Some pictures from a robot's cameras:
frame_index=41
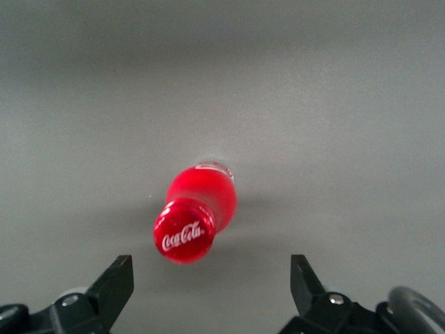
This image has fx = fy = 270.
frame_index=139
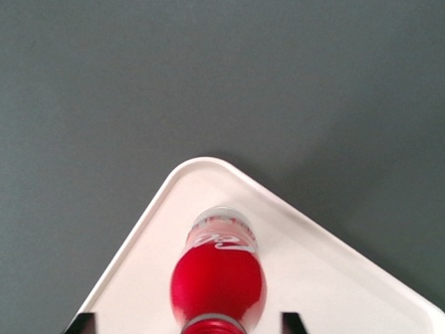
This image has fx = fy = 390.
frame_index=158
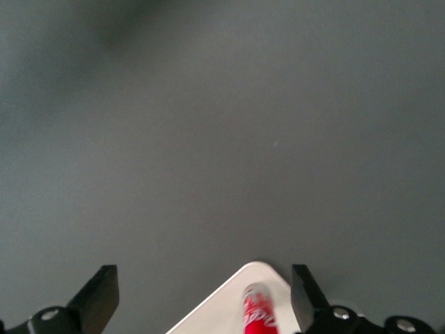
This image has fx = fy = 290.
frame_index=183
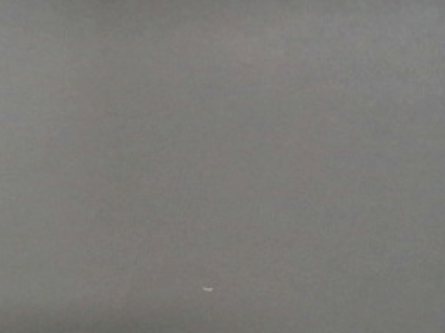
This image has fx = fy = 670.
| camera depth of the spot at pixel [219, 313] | 54.3 centimeters. |
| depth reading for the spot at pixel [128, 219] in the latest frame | 54.1 centimeters. |
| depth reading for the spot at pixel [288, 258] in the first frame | 31.2 centimeters. |
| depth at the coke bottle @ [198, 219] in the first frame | 15.4 centimeters. |
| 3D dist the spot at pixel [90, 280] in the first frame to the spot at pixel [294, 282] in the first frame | 28.0 centimeters. |
